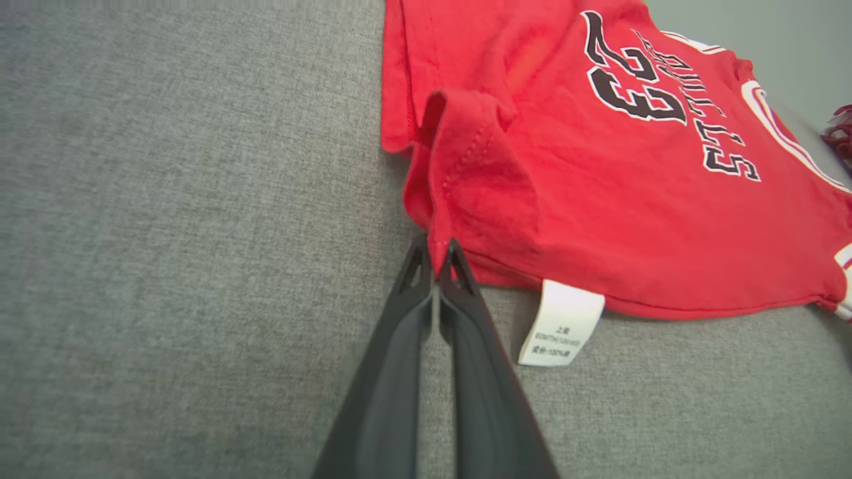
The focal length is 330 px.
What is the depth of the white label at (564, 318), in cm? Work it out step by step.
Physical size ≈ 3.0 cm
Edges: (549, 366), (575, 288)
Size in the image = √((575 − 549)² + (366 − 288)²) = 82 px
Distance from the camera = focal length × physical size ÷ size in the image = 330 × 3.0 ÷ 82 = 12.1 cm
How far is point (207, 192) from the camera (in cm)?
10.4
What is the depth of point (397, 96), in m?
0.144
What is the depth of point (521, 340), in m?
0.119
